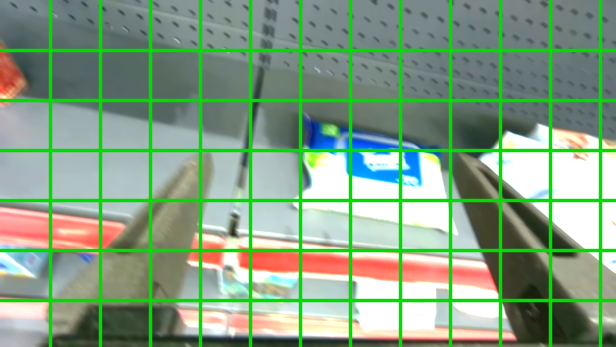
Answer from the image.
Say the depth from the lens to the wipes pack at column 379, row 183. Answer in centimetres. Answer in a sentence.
From where the picture was taken, the wipes pack at column 379, row 183 is about 36.8 cm away.
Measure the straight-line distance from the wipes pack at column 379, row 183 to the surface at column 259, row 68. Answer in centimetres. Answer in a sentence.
The wipes pack at column 379, row 183 and the surface at column 259, row 68 sit about 28.8 cm from each other.
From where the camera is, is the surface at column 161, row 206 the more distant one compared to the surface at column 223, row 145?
No
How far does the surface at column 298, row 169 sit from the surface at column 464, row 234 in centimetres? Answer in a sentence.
The surface at column 298, row 169 lies at a distance from the surface at column 464, row 234 of about 23.4 cm.
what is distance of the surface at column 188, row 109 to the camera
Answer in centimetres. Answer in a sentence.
The depth of the surface at column 188, row 109 is 43.0 cm.
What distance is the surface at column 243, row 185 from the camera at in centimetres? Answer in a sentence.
In camera coordinates, the surface at column 243, row 185 has a depth of 38.3 cm.
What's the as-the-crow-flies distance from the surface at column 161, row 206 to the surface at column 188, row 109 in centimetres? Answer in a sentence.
The 3D distance between the surface at column 161, row 206 and the surface at column 188, row 109 comes to 37.1 cm.
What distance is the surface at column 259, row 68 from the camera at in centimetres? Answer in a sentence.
The depth at the surface at column 259, row 68 is 51.9 cm.
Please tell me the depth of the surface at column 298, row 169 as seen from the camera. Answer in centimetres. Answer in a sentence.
Measured from the camera, the surface at column 298, row 169 is 41.4 cm away.
